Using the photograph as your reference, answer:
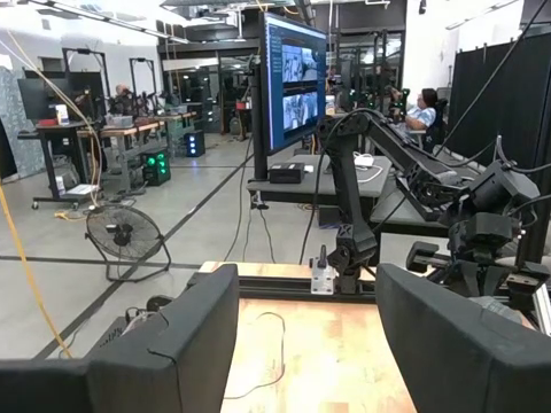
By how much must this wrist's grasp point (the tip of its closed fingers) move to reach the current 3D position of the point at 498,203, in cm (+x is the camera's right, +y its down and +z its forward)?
(32.5, -2.5, 44.7)

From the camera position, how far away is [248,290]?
0.870 metres

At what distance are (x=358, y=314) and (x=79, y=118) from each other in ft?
15.289

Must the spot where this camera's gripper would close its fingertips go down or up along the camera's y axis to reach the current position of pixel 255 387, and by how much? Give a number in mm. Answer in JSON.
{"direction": "down", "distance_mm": 277}

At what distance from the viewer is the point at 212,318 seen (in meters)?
0.077

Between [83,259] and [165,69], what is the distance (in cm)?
393.9

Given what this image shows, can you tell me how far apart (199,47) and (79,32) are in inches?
69.51

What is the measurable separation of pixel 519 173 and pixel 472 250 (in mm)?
150

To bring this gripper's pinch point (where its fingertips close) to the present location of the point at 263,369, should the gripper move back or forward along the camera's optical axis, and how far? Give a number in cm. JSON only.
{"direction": "forward", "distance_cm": 53.5}

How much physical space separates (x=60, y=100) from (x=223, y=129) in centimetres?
248.3

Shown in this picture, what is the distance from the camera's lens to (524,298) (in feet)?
2.548

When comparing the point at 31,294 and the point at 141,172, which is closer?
the point at 31,294

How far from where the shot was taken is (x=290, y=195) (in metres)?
1.260

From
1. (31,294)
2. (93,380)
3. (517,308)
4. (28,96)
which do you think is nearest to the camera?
(93,380)

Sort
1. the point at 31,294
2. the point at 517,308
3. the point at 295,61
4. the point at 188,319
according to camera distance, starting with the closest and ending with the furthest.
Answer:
the point at 188,319 → the point at 517,308 → the point at 295,61 → the point at 31,294

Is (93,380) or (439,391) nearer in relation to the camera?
(93,380)

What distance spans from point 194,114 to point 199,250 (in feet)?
11.289

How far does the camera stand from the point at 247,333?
739mm

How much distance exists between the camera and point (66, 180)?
462.7 cm

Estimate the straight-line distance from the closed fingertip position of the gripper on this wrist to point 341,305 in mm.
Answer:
755

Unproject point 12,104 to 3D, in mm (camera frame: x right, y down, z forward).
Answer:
(-3566, -1376, 4916)

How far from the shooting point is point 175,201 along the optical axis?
446.7 cm

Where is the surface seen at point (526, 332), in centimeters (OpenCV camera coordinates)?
(4.3, 2.2, 6.4)

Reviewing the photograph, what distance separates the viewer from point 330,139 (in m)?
0.767

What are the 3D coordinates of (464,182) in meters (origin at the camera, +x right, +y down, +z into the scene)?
(0.313, -0.039, 0.620)

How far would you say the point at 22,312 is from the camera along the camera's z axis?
232.6 cm

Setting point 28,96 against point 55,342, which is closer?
point 55,342
